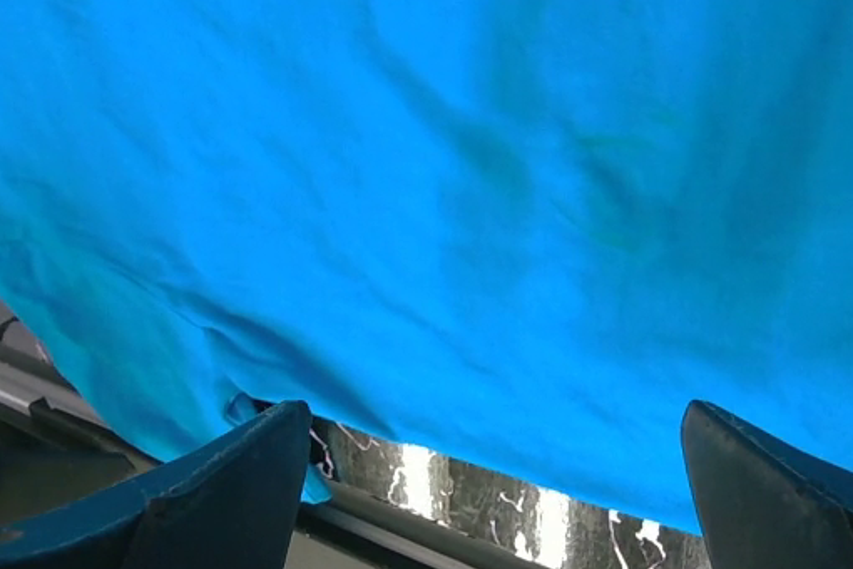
Distance from the end of the fingers to the blue cloth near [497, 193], please. (in cm) Leave out the unit.
7.3

